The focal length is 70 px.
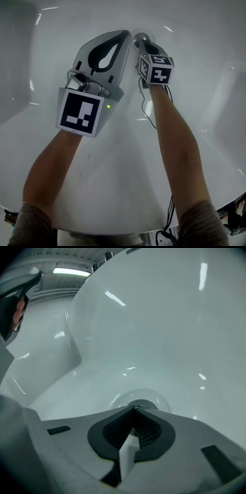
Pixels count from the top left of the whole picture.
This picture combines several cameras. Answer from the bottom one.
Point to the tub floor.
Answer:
(144, 380)

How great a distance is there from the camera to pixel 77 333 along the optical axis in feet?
1.442

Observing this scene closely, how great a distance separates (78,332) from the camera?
0.431 meters

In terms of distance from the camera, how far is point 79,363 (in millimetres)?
489

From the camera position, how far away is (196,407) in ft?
0.801

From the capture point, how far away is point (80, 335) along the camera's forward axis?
1.422ft

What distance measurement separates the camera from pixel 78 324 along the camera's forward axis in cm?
40.0

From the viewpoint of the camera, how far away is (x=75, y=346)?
49.3cm
